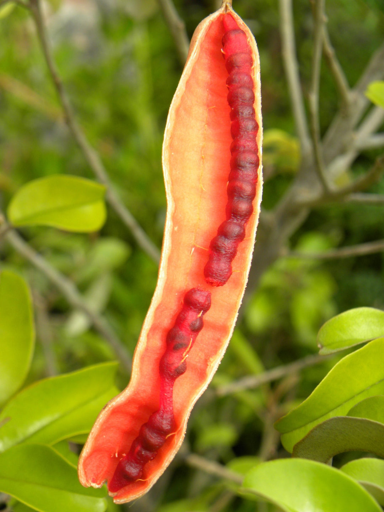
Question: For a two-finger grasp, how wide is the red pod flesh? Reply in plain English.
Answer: 0.9cm, roughly.

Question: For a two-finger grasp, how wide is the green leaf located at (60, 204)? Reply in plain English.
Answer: 0.9cm, roughly.

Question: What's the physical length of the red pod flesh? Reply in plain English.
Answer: My estimate is 5.2cm.

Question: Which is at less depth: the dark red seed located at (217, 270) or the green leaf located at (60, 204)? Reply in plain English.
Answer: The dark red seed is closer to the camera.

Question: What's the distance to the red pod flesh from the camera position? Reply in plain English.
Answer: About 7.6cm.

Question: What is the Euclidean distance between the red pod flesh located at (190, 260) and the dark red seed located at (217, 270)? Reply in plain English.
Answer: Somewhere around 0.4cm.

